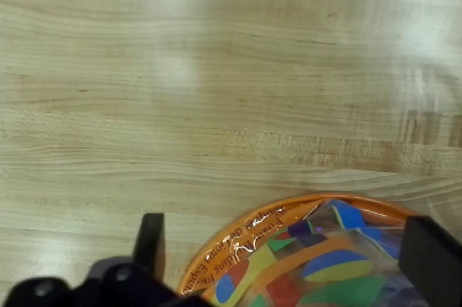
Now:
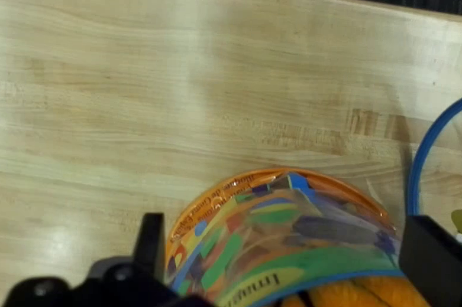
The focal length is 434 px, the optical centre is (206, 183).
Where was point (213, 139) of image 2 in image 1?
[227, 162]
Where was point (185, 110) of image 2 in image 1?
[188, 127]
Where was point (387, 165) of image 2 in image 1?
[453, 181]
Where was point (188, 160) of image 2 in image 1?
[196, 191]
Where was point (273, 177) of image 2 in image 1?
[311, 208]
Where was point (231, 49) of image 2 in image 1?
[245, 42]
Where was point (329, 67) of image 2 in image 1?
[375, 57]
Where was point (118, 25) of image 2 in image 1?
[92, 19]
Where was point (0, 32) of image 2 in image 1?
out of view
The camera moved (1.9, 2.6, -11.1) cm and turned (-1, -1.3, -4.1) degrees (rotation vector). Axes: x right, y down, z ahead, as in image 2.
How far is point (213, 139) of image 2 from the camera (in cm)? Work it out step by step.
Same point in image 1: (227, 162)
Lens distortion: small
Corrected for the turn = (227, 162) rotated by (1, 1.3, 4.1) degrees = (239, 156)
Parallax in x = 239 - 213 = 26 px
Pixels from centre = 239 - 206 = 33 px
Depth = (focal length * move right - pixels from centre * move ahead) / parallax = (434 * 1.9 - 33 * (-11.1)) / 26 = (824.6 - (-366.3)) / 26 = 1190.9 / 26 = 45.8 cm
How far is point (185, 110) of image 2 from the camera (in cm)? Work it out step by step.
Same point in image 1: (188, 127)
Lens distortion: small
Corrected for the turn = (188, 127) rotated by (1, 1.3, 4.1) degrees = (202, 119)
Parallax in x = 202 - 185 = 17 px
Pixels from centre = 202 - 206 = -4 px
Depth = (focal length * move right - pixels from centre * move ahead) / parallax = (434 * 1.9 - (-4) * (-11.1)) / 17 = (824.6 - 44.4) / 17 = 780.2 / 17 = 45.9 cm
